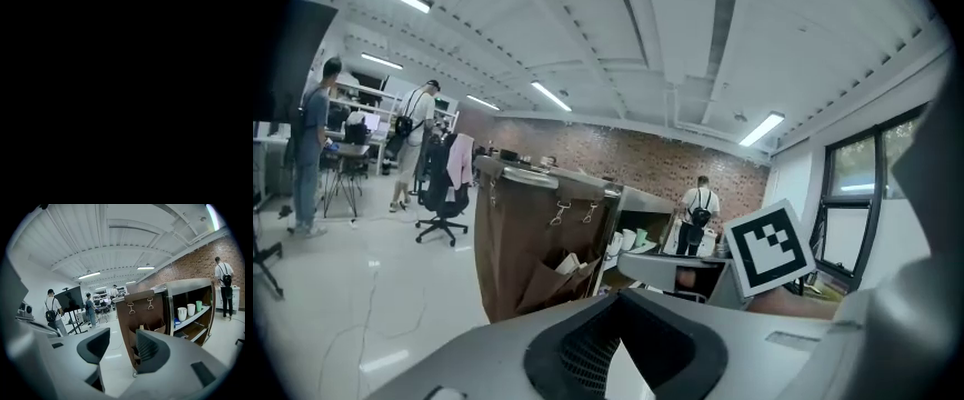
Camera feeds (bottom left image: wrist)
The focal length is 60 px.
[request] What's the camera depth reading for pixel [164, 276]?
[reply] 9.4 feet
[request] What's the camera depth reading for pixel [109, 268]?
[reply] 10.0 feet
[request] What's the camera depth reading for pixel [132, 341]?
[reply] 1.0 feet
